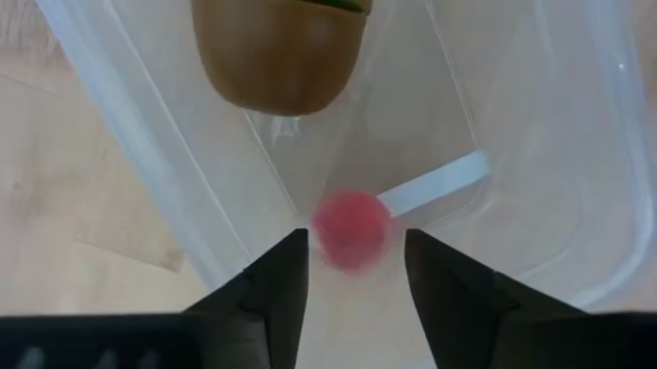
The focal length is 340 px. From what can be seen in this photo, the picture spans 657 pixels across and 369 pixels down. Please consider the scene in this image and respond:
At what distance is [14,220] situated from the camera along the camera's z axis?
0.140 meters

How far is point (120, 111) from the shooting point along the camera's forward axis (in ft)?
0.432

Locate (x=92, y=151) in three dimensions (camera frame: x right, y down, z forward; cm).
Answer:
(-9.5, -1.3, 13.5)

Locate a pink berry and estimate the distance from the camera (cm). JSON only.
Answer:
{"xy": [350, 229], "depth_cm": 14.2}

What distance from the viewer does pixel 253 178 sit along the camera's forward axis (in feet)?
0.455

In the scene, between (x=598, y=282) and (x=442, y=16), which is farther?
(x=598, y=282)

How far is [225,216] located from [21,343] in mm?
108

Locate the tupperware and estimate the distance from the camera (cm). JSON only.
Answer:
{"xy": [560, 175], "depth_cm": 14.3}

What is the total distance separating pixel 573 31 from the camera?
0.429 feet

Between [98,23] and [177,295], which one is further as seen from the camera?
[177,295]

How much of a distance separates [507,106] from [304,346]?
0.138m

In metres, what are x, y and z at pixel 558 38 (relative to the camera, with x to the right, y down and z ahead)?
(0.090, -0.057, 0.131)

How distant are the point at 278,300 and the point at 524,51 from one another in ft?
0.436

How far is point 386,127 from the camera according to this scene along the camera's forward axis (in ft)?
0.448

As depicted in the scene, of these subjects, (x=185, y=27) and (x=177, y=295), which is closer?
(x=185, y=27)

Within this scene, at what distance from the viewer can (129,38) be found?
12.6 centimetres

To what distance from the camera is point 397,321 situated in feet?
0.510

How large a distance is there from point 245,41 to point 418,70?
0.240 ft

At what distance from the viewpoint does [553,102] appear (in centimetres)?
13.6
